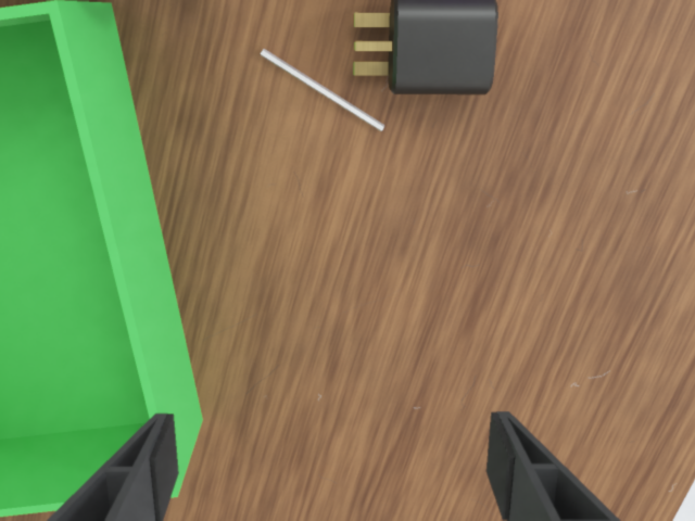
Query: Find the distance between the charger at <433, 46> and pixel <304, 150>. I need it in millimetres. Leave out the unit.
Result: 85
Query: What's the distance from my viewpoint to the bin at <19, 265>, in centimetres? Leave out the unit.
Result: 37.3
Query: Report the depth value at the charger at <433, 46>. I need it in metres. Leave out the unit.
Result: 0.311
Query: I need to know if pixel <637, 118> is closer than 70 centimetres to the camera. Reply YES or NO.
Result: YES
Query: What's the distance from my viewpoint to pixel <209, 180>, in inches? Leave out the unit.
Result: 14.3
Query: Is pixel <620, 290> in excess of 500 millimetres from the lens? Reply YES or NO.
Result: NO
